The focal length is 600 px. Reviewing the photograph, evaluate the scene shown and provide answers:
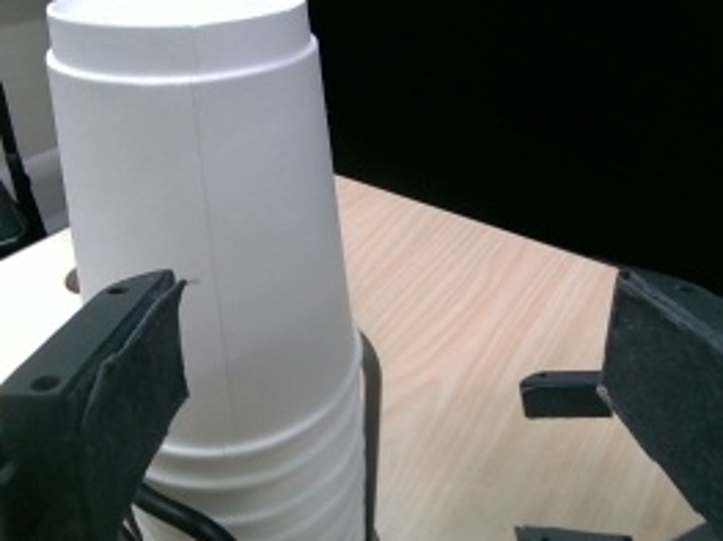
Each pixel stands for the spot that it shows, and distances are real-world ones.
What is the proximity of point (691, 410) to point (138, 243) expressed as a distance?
0.368ft

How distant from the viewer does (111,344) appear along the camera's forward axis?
77 mm

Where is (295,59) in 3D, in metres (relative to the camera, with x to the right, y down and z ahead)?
(-0.015, -0.047, 0.132)

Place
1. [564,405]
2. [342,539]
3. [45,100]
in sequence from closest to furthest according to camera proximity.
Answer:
1. [342,539]
2. [564,405]
3. [45,100]

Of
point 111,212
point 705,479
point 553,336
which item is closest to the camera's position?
point 705,479

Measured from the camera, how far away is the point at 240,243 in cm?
13.9

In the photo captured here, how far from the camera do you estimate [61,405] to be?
2.53 inches

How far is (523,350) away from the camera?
409mm

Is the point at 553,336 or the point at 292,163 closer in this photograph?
the point at 292,163

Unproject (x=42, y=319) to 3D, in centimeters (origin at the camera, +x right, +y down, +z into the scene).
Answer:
(-23.3, 3.6, 42.5)

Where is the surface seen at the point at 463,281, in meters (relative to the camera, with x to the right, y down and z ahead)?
(0.079, 0.009, 0.470)

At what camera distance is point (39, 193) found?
168.1 centimetres

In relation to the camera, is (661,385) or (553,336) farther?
(553,336)

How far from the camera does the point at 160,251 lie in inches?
5.34

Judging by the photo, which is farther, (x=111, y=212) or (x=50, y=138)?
(x=50, y=138)

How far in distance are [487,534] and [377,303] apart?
0.188 m

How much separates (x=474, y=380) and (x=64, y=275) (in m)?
0.328

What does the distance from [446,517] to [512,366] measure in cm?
12.2

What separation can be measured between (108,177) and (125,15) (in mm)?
34

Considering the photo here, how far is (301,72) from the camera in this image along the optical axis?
0.135m

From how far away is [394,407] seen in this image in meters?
0.367

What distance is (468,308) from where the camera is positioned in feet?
1.449

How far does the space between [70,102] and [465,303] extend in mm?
357
